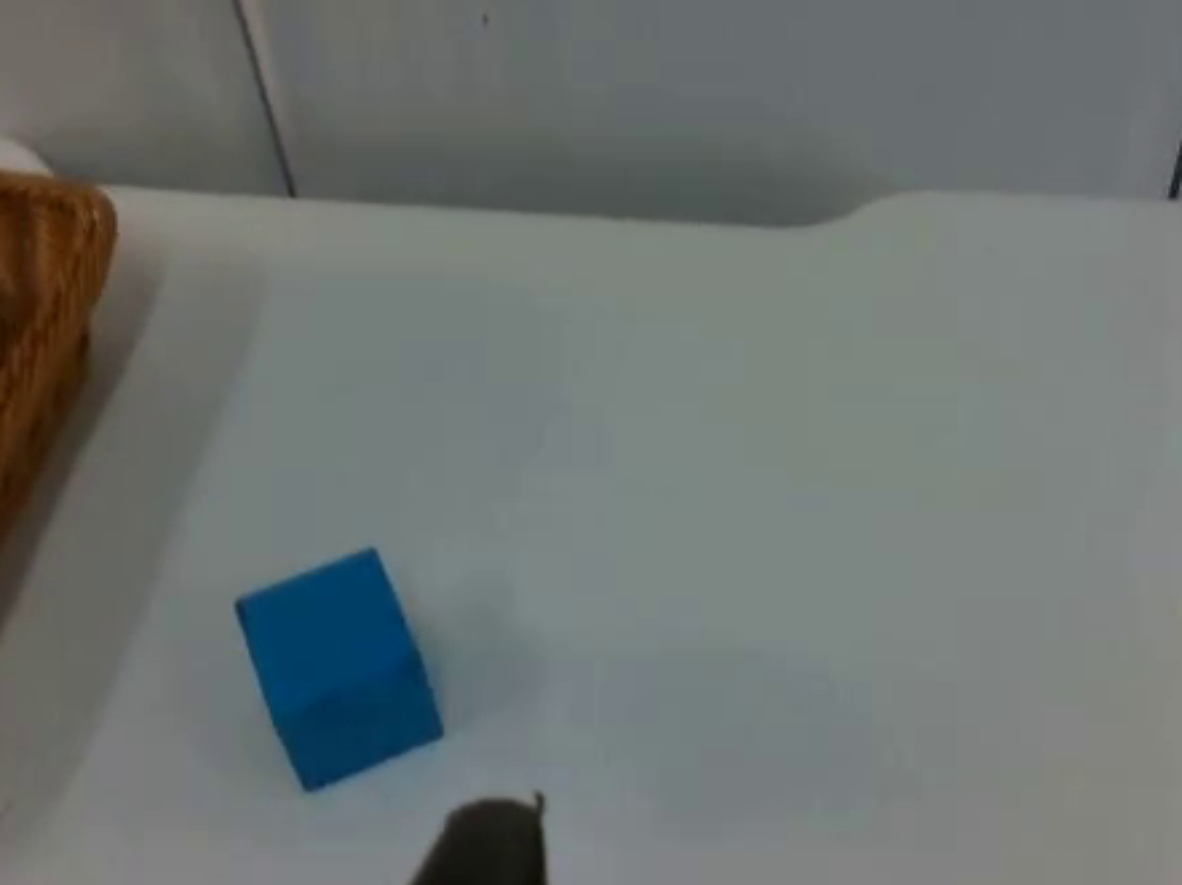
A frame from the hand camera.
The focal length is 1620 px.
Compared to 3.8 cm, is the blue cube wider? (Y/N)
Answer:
Y
